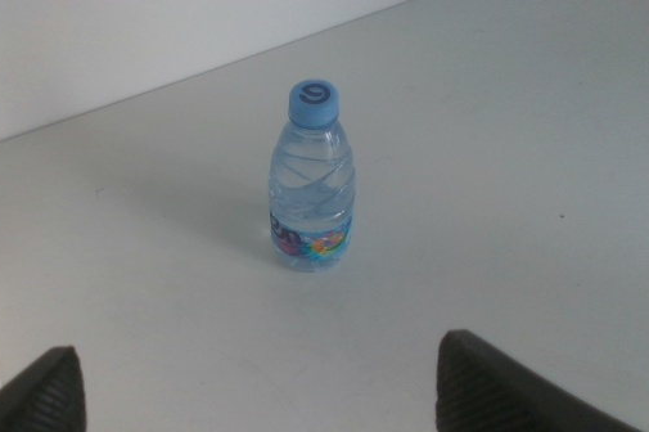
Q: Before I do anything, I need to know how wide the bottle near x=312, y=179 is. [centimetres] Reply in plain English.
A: The span of the bottle near x=312, y=179 from edge to edge is 6.0 centimeters.
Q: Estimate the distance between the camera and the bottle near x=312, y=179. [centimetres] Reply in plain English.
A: The distance between the lens and the bottle near x=312, y=179 is 39.1 centimeters.
